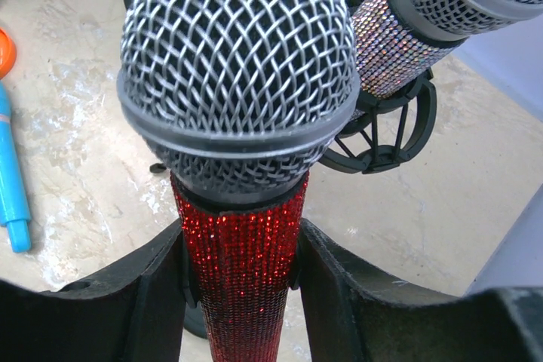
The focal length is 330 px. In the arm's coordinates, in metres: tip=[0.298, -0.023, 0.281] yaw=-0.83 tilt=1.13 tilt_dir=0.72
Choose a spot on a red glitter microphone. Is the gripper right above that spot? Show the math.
Red glitter microphone: pixel (237, 82)
Spot straight below the gripper: (243, 243)
Error right in the image ≈ -0.004 m
Error up in the image ≈ 0.015 m
Image right, in the arm's axes = (cos(yaw), sin(yaw)) = (cos(-0.83), sin(-0.83)) = (0.675, -0.738)
Image up, in the arm's axes = (-sin(yaw), cos(yaw)) = (0.738, 0.675)
Move = error right × image right + error up × image up = -0.004 × (0.675, -0.738) + 0.015 × (0.738, 0.675) = (0.008, 0.013) m
Target = tip + move = (0.298, -0.023) + (0.008, 0.013) = (0.306, -0.010) m
Distance to move = √(0.008² + 0.013²) = 0.015 m
Lined up (within 0.02 m)? 0.015 < 0.02, so yes
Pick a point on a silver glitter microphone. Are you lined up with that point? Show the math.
Silver glitter microphone: pixel (409, 30)
Spot straight below the gripper: (243, 243)
Error right in the image ≈ 0.058 m
Error up in the image ≈ 0.070 m
Image right, in the arm's axes = (cos(yaw), sin(yaw)) = (cos(-0.83), sin(-0.83)) = (0.675, -0.738)
Image up, in the arm's axes = (-sin(yaw), cos(yaw)) = (0.738, 0.675)
Move = error right × image right + error up × image up = 0.058 × (0.675, -0.738) + 0.070 × (0.738, 0.675) = (0.091, 0.004) m
Target = tip + move = (0.298, -0.023) + (0.091, 0.004) = (0.389, -0.019) m
Distance to move = √(0.091² + 0.004²) = 0.091 m
Lined up (within 0.02 m)? 0.091 ≥ 0.02, so no
